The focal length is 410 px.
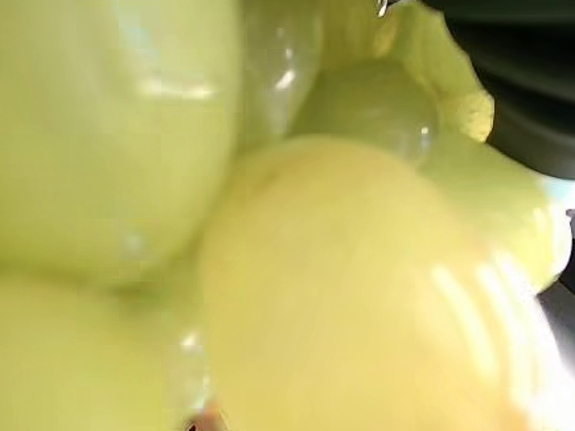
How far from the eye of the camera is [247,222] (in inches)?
4.71

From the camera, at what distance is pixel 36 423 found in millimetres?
84

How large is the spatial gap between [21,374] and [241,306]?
4.9cm

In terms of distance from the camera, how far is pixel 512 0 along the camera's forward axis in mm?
100

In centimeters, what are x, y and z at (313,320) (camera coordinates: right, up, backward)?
(0.7, -2.9, -11.5)

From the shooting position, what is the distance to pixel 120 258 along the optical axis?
0.104 m

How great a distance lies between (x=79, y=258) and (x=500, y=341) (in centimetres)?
10.9

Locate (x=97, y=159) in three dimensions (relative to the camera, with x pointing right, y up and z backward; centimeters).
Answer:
(-3.8, 1.1, -9.0)

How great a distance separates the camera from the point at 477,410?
11.2 cm

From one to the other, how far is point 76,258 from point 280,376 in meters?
0.059

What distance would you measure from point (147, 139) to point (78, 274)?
1.40 inches

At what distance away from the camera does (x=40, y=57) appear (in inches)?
3.19

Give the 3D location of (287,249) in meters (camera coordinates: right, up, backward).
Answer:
(0.000, -0.010, -0.118)

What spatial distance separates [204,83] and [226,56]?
1.0 centimetres

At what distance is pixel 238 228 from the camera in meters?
0.120

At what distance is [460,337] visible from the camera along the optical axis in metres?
0.111

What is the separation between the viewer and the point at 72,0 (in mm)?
80
